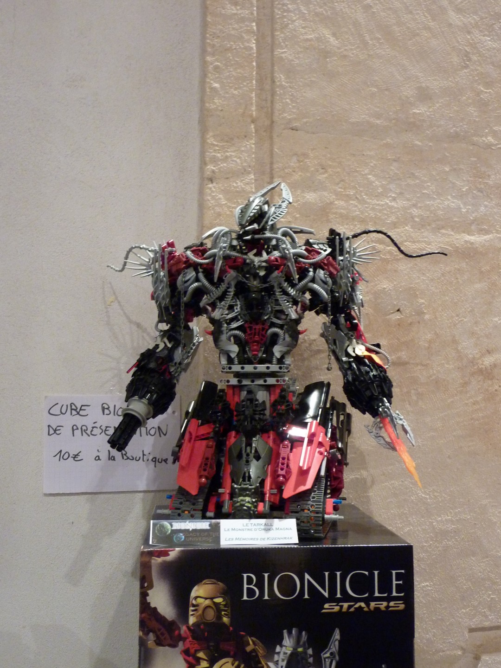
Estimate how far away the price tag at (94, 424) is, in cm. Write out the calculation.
Endpoints: (43, 434), (179, 434)
Physical size ~ 21.3 cm
Size in the image = 179 - 43 = 136 px
Focal length ~ 680 px
Distance from the camera = focal length * physical size / size in the image = 680 * 21.3 / 136 = 106.5 cm
